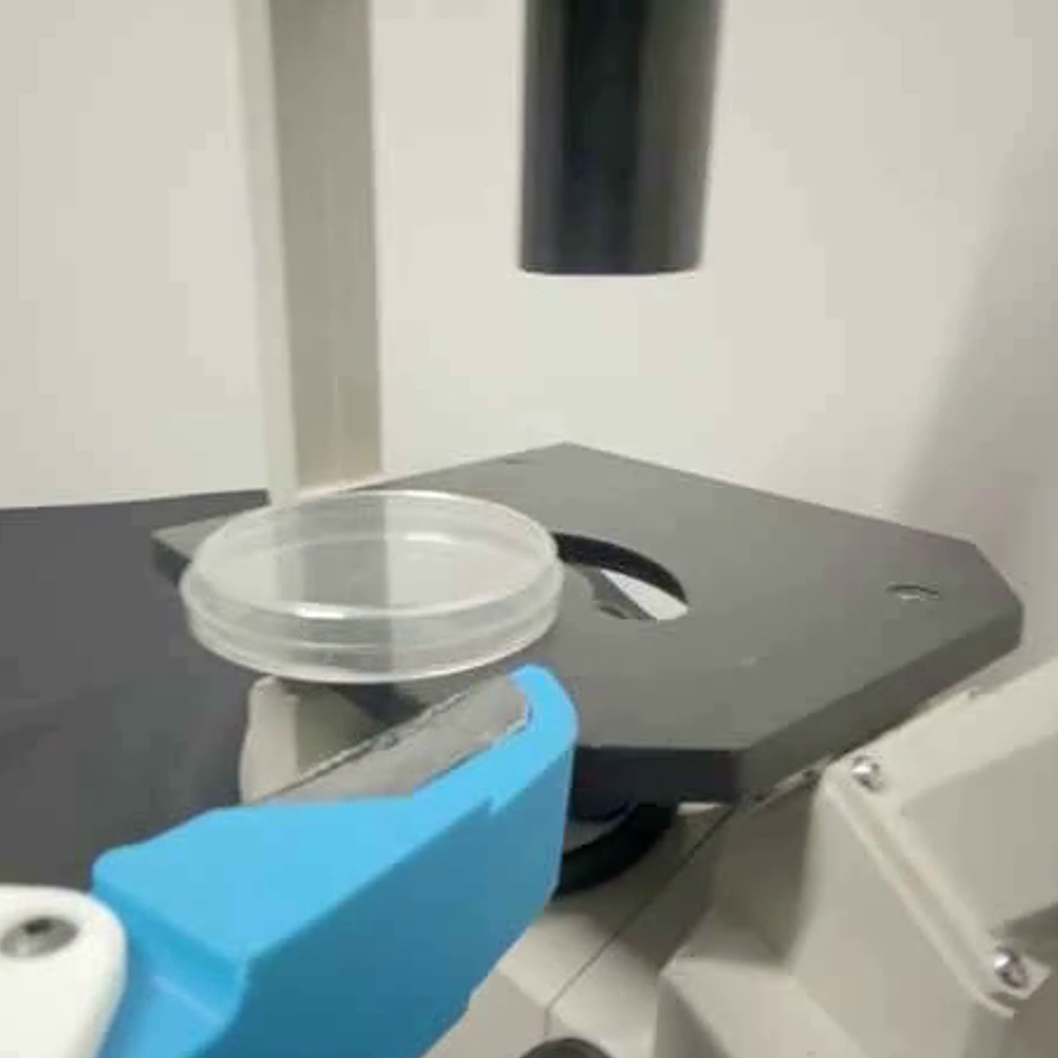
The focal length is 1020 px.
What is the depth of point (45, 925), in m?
0.07
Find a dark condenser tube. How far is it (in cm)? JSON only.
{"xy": [618, 99], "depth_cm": 21.3}
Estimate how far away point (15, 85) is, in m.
0.84
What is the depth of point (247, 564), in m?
0.23
